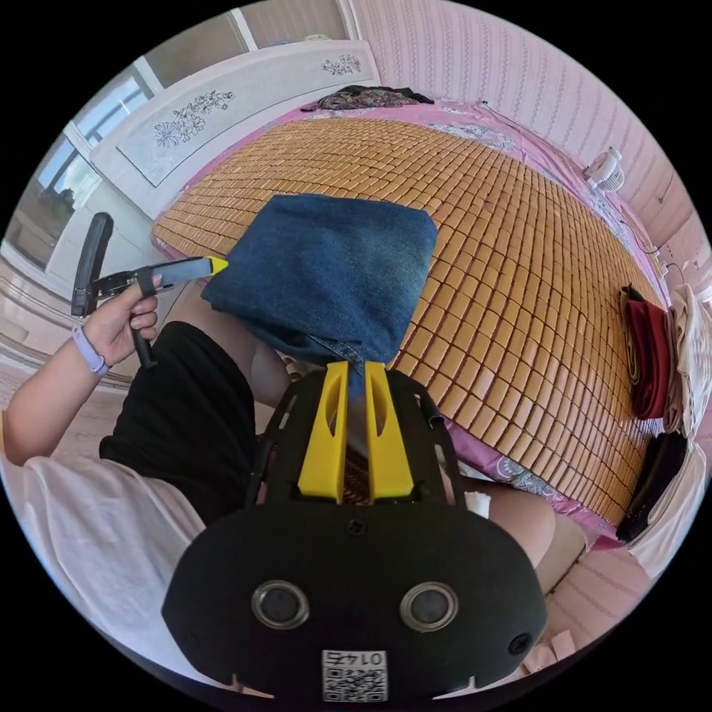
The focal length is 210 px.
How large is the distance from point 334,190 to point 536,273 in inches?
17.10

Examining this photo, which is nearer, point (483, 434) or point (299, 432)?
point (299, 432)

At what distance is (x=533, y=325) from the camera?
10.18 inches

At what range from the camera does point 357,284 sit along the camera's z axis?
261mm

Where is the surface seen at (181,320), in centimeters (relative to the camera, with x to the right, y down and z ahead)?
(-31.9, -7.8, 29.3)

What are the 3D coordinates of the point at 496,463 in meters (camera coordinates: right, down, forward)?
(0.201, 0.145, 0.242)

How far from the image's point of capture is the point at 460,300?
0.920ft

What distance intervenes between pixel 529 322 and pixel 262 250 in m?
0.436

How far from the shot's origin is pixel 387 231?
0.269m

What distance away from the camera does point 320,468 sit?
64mm

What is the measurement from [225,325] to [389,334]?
0.276m

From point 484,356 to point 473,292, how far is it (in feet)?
0.329

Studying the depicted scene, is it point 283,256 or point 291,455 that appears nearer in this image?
point 291,455

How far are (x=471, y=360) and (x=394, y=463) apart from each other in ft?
0.806

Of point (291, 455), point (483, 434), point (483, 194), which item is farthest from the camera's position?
point (483, 194)

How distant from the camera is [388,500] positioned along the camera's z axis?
0.186ft

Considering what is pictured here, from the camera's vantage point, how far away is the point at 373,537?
4.2 cm

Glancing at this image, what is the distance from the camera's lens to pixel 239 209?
1.230 feet

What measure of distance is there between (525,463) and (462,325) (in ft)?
0.745

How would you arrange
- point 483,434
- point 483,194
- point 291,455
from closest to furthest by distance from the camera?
point 291,455 < point 483,434 < point 483,194

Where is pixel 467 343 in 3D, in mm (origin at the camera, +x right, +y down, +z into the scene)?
(153, -28, 267)

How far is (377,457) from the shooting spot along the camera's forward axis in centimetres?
6.8

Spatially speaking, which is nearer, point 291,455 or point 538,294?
point 291,455
